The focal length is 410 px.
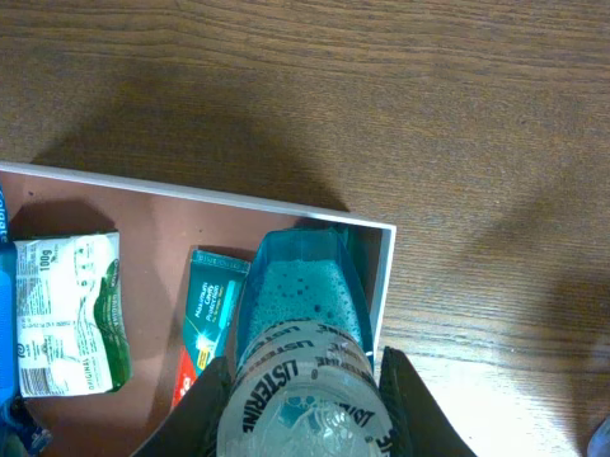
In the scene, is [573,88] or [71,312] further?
[573,88]

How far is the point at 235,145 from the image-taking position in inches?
9.31

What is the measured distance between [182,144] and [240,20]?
0.077m

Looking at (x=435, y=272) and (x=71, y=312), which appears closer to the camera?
(x=71, y=312)

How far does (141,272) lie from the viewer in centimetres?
23.8

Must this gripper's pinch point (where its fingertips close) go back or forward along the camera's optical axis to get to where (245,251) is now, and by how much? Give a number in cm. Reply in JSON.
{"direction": "forward", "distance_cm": 14.5}

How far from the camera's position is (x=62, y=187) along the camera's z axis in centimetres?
23.0

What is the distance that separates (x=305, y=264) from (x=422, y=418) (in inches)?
2.05

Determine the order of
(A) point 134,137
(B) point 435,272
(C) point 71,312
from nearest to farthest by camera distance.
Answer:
(C) point 71,312 → (A) point 134,137 → (B) point 435,272

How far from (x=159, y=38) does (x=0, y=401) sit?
0.216 meters

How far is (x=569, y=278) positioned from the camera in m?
0.258

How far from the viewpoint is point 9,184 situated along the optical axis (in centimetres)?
22.7

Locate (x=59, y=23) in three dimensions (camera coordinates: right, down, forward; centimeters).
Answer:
(-13.8, -11.6, 22.3)

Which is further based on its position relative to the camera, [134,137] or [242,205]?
[134,137]

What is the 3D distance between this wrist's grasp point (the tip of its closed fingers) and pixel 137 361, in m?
0.181

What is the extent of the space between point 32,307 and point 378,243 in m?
0.177

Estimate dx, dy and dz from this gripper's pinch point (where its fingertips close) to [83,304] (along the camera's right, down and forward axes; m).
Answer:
(-0.110, 0.005, 0.113)

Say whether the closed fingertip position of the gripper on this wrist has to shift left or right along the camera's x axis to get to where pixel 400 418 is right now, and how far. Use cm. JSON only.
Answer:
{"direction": "right", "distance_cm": 2.0}

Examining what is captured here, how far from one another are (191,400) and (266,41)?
212 mm

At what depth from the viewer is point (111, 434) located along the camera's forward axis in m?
0.243

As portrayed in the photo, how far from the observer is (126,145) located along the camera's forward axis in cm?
23.1

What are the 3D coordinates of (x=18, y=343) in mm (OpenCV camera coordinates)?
(-149, 60, 205)

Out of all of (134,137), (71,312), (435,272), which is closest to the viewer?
(71,312)

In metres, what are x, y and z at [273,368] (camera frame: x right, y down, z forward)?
(-0.006, 0.025, 0.073)

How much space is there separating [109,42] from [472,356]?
0.929 ft

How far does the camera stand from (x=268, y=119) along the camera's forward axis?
237mm

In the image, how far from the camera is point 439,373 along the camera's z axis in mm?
258
